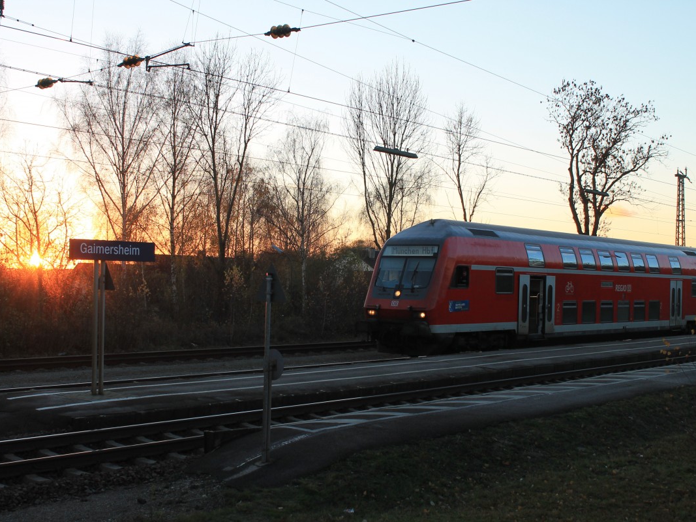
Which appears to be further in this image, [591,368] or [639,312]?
[639,312]

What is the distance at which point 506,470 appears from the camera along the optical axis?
976 centimetres

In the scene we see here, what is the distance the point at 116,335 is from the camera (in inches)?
889

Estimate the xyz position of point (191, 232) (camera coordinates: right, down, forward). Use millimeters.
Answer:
(-8360, -1514, 38373)

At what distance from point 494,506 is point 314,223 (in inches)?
1403

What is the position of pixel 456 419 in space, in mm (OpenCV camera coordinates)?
(1695, 2464, 11294)

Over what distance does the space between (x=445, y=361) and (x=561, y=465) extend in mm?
8820

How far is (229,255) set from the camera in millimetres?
43155

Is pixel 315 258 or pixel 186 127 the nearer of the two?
pixel 186 127

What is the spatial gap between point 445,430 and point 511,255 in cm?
1286

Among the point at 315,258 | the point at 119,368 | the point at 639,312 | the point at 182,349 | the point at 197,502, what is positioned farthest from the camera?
the point at 315,258

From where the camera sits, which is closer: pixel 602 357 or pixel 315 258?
pixel 602 357

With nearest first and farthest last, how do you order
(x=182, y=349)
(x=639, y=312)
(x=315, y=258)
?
(x=182, y=349)
(x=639, y=312)
(x=315, y=258)

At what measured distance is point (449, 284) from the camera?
20.3m

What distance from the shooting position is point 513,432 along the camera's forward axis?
36.1 ft

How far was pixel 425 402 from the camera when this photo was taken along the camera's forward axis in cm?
1387

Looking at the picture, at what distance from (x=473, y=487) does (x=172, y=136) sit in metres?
27.6

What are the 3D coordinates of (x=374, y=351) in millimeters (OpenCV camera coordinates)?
(881, 3059, 24481)

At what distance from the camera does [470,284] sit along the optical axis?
68.8 ft

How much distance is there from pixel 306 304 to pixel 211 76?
1154 cm

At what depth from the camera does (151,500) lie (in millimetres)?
7558

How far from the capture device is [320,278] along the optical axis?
32074mm

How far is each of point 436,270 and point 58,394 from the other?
11.1m
